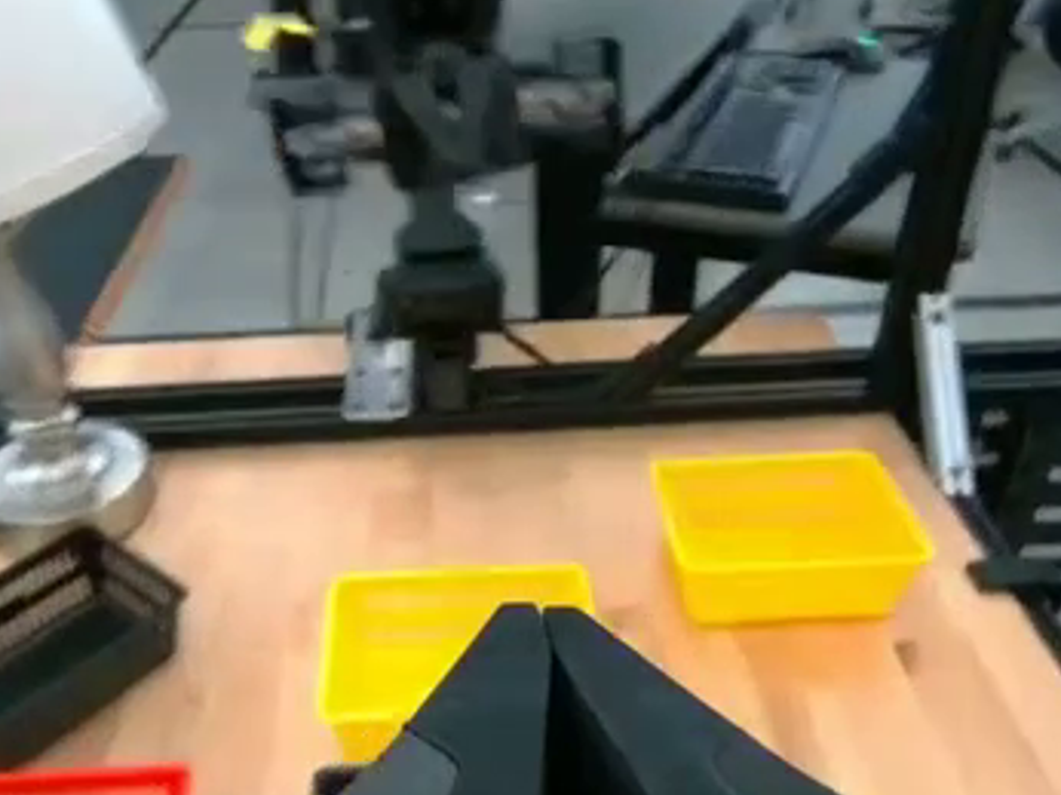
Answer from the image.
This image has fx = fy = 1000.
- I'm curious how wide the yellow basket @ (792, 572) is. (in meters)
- 0.158 meters.
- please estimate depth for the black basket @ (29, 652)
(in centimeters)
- 61.6 centimeters.
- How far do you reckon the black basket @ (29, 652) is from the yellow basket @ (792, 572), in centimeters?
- 47.0 centimeters.
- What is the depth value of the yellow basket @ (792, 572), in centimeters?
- 59.3 centimeters.
